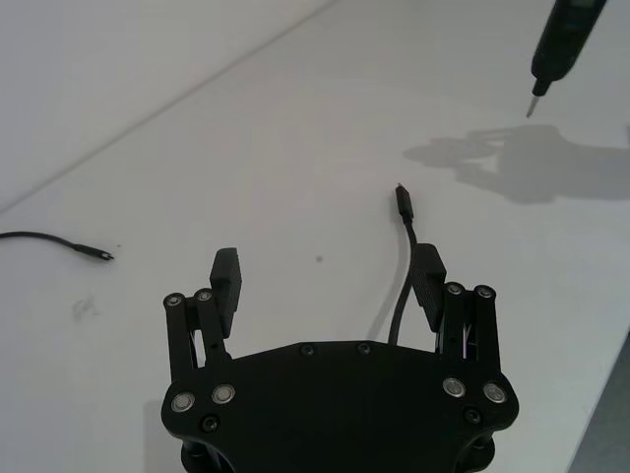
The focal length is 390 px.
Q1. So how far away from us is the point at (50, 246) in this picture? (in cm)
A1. 38.1 centimetres

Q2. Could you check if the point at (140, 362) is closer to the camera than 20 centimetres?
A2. no

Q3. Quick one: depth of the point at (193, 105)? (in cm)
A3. 52.2 centimetres

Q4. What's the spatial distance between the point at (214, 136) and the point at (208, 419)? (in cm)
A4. 40.5 centimetres

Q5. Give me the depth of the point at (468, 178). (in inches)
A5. 12.3 inches

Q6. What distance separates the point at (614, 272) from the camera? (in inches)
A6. 9.0 inches

